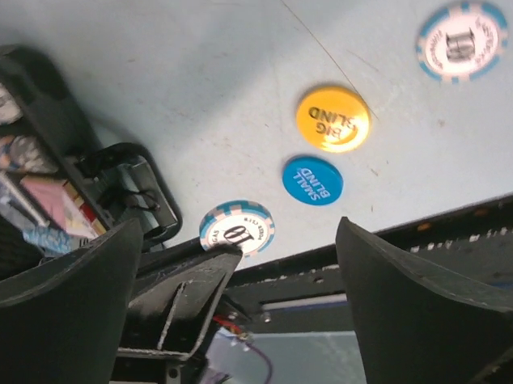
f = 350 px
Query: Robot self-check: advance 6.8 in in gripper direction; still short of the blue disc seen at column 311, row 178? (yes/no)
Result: no
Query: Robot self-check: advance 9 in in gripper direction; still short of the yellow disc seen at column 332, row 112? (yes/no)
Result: no
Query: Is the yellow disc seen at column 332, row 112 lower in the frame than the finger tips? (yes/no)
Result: no
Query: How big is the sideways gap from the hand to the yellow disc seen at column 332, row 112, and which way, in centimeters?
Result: right by 6.2 cm
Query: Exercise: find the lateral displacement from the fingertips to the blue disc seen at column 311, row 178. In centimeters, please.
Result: right by 5.8 cm
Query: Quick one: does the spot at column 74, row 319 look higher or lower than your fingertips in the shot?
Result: lower
